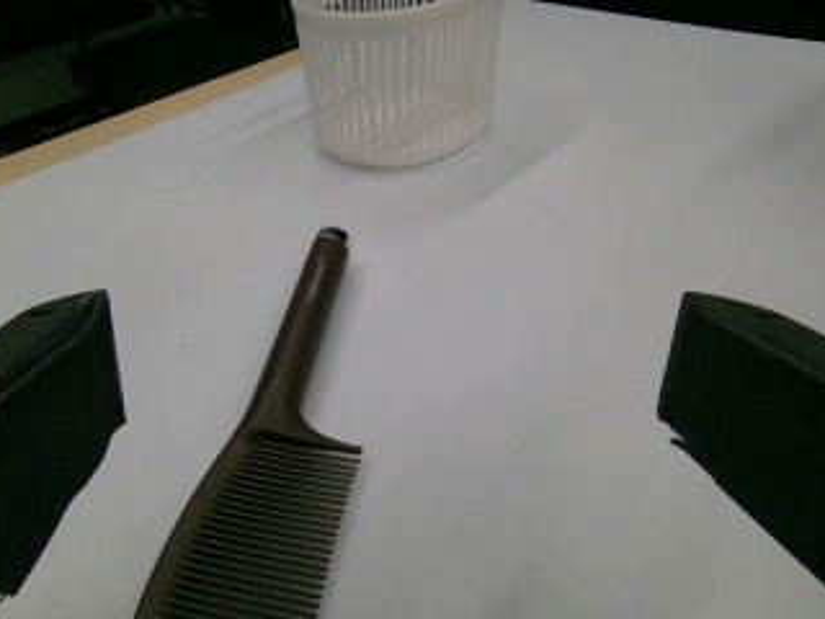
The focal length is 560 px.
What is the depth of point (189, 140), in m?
0.41
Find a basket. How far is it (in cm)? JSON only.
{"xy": [398, 55], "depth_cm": 29.4}
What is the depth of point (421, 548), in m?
0.17
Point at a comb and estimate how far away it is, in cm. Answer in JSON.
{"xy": [246, 555], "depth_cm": 16.9}
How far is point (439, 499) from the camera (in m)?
0.18
